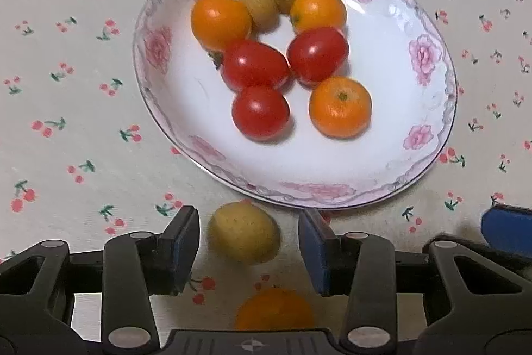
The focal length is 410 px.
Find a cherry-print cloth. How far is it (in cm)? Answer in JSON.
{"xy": [22, 135], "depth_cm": 20.2}
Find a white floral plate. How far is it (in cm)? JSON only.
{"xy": [399, 54], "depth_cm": 25.3}
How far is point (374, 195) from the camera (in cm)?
18.0
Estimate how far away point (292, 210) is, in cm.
20.8
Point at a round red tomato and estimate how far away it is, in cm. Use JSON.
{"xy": [260, 111], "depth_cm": 20.1}
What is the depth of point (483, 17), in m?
0.305
